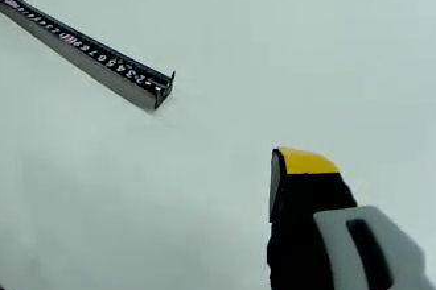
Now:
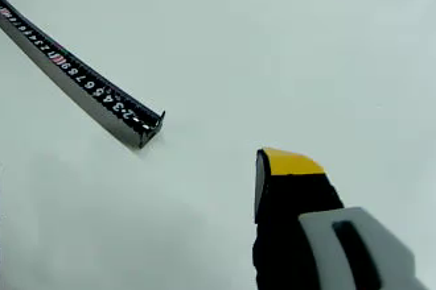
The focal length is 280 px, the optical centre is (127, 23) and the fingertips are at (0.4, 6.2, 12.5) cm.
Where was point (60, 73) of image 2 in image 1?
[73, 51]
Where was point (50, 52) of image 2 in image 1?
[61, 33]
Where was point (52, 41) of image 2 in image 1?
[61, 24]
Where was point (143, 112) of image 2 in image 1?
[154, 76]
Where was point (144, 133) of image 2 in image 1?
[158, 95]
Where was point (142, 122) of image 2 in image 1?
[154, 84]
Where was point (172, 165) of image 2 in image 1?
[183, 136]
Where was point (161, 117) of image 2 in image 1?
[171, 80]
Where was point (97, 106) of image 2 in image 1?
[111, 75]
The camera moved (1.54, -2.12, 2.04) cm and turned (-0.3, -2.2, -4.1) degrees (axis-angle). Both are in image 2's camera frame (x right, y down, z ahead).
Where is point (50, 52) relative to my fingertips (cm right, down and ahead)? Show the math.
In image 1: (61, 33)
Lens distortion: small
Corrected for the turn = (61, 33) rotated by (0.3, 2.2, 4.1) degrees = (72, 27)
Disparity in y = 27 - 52 = -25 px
Pixels from centre = 27 - 23 = 4 px
Depth = (focal length * move down - pixels from centre * move ahead) / disparity = (280 * (-2.12) - 4 * 2.04) / (-25) = (-593.6 - 8.16) / (-25) = -601.76 / (-25) = 24.1 cm
Right of the camera: about -6.8 cm
Down from the camera: about 2.6 cm
Offset = (right, down, depth) - fingertips = (-6.8, 2.6, 24.1) - (0.4, 6.2, 12.5) = (-7.2, -3.6, 11.6) cm
Is that point where the fingertips would close? no
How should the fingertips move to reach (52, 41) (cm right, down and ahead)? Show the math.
In image 1: (61, 24)
Lens distortion: small
Corrected for the turn = (61, 24) rotated by (0.3, 2.2, 4.1) degrees = (72, 18)
Disparity in y = 18 - 41 = -23 px
Pixels from centre = 18 - 23 = -5 px
Depth = (focal length * move down - pixels from centre * move ahead) / disparity = (280 * (-2.12) - (-5) * 2.04) / (-23) = (-593.6 - (-10.2)) / (-23) = -583.4 / (-23) = 25.4 cm
Right of the camera: about -7.1 cm
Down from the camera: about 1.7 cm
Offset = (right, down, depth) - fingertips = (-7.1, 1.7, 25.4) - (0.4, 6.2, 12.5) = (-7.5, -4.5, 12.9) cm
Is that point where the fingertips would close? no
